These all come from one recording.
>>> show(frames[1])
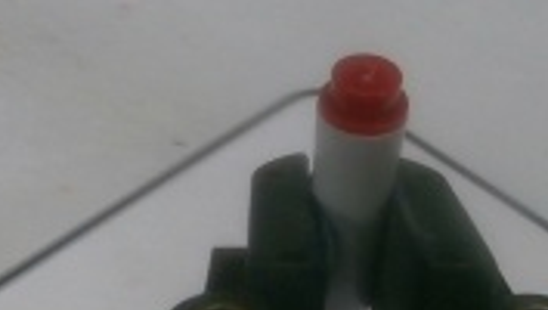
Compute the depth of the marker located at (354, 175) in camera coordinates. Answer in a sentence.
The marker located at (354, 175) lies at roughly 88 mm from the camera.
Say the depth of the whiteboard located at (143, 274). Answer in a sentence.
Along the camera's viewing axis, the whiteboard located at (143, 274) is 204 mm out.
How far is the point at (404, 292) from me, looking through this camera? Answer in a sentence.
In camera coordinates, the point at (404, 292) has a depth of 83 mm.
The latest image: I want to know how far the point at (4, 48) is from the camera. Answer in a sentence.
Measured from the camera, the point at (4, 48) is 291 mm away.
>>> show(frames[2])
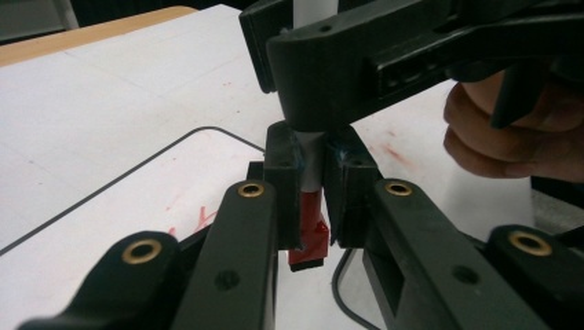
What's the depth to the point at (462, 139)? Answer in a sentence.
From where the picture was taken, the point at (462, 139) is about 144 mm away.
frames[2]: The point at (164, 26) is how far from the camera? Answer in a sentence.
The point at (164, 26) lies at roughly 437 mm from the camera.
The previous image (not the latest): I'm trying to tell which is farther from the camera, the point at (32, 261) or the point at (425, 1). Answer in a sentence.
Of the point at (32, 261) and the point at (425, 1), the one farther from the camera is the point at (425, 1).
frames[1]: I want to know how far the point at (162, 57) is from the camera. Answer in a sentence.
The point at (162, 57) lies at roughly 283 mm from the camera.
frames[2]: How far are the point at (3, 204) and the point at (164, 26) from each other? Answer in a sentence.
The distance of the point at (3, 204) from the point at (164, 26) is about 340 mm.
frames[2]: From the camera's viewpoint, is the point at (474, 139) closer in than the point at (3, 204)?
Yes
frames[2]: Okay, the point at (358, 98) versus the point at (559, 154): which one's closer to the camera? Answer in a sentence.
Measured from the camera, the closer of the point at (358, 98) and the point at (559, 154) is the point at (358, 98).
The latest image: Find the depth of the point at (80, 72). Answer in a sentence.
Relative to the camera, the point at (80, 72) sits at a depth of 312 mm.
